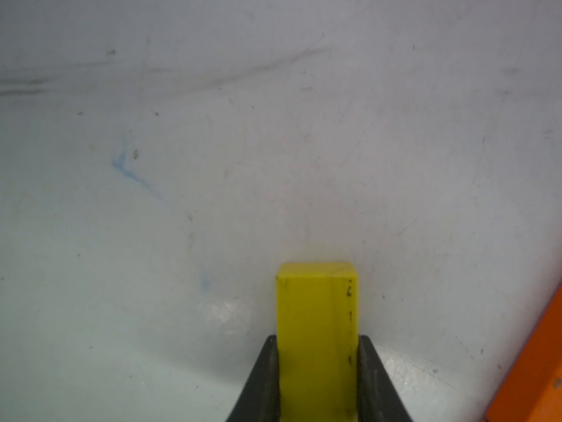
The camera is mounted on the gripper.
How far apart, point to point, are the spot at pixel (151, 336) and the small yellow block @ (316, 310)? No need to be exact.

~7 cm

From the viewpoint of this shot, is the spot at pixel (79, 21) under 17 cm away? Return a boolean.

true

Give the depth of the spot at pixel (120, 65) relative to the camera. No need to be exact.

~9 cm

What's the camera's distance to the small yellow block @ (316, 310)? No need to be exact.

~8 cm

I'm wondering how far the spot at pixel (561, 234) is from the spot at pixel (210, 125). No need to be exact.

~14 cm

